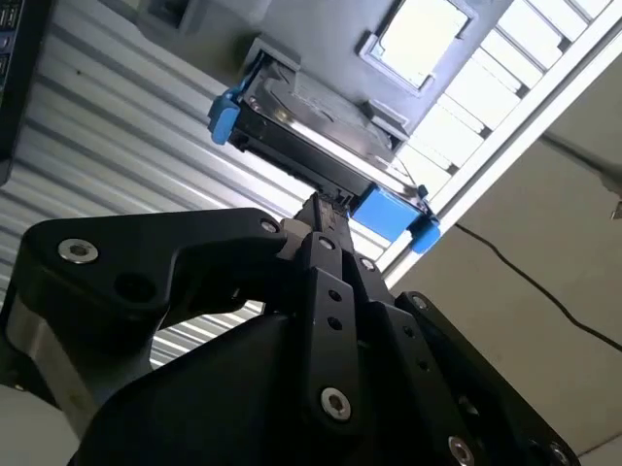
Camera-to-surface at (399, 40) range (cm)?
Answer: 26.5cm
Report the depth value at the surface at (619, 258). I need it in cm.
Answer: 138.5cm
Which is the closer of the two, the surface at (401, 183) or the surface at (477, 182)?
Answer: the surface at (401, 183)
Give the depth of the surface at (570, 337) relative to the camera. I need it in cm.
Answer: 164.5cm
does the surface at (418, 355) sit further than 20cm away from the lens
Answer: nope
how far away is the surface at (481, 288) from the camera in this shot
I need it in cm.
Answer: 147.9cm
